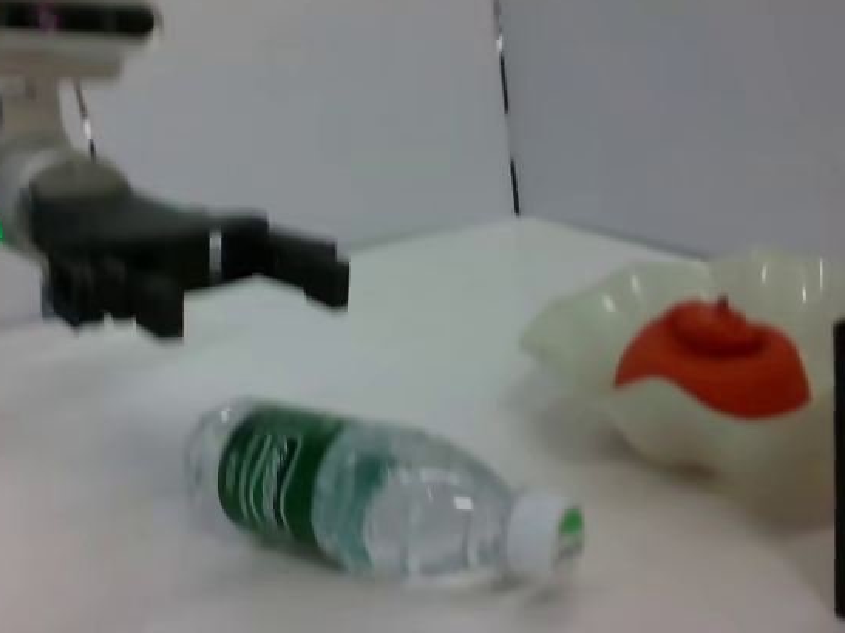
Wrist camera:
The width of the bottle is 61 mm.
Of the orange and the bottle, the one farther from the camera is the orange.
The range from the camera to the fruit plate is 508 mm.
